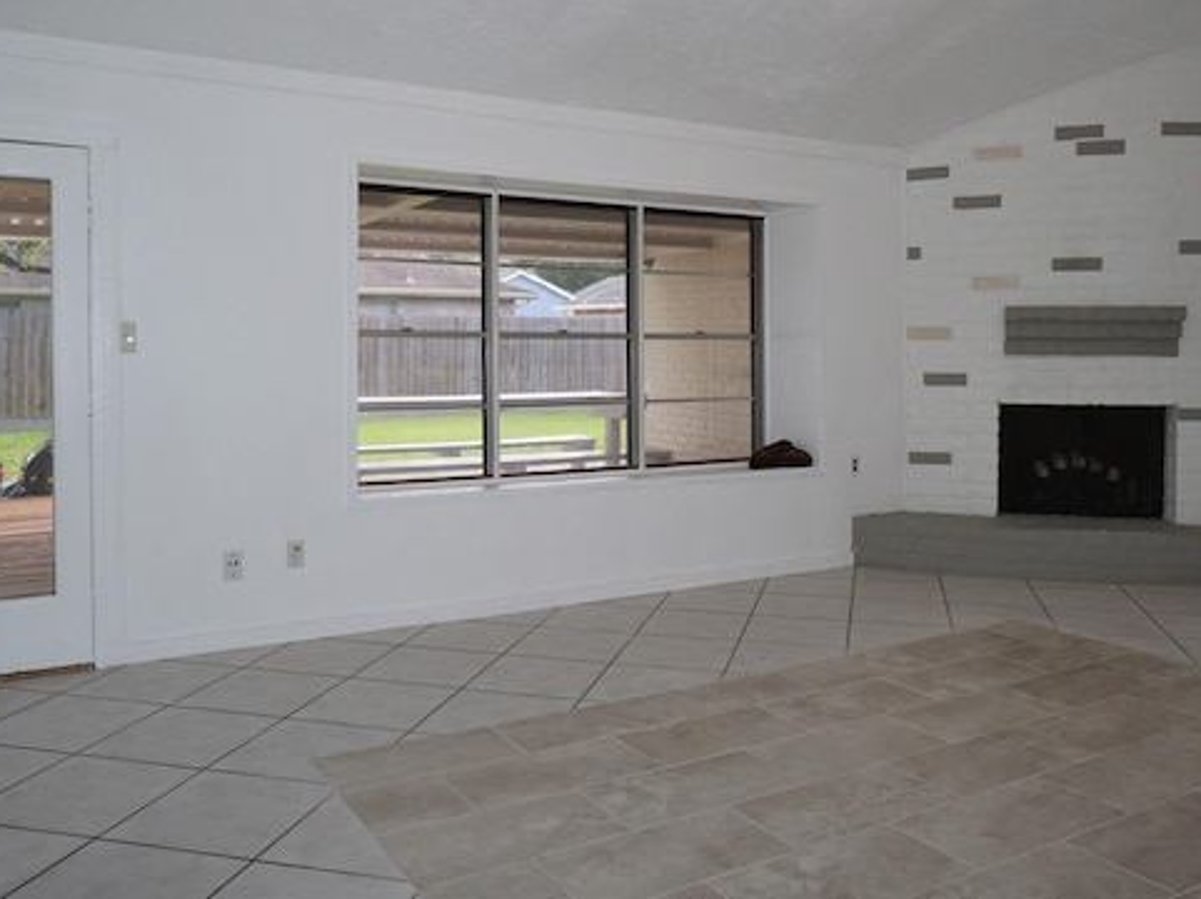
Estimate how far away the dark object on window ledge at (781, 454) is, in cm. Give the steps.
Edges: (749, 460), (812, 457)
Real size: about 36.2 cm
Size in pixels = sqrt((812 - 749)^2 + (460 - 457)^2) = 63 px
Focal length: about 1020 px
Depth = focal length * real size / size in pixels = 1020 * 36.2 / 63 = 586.1 cm
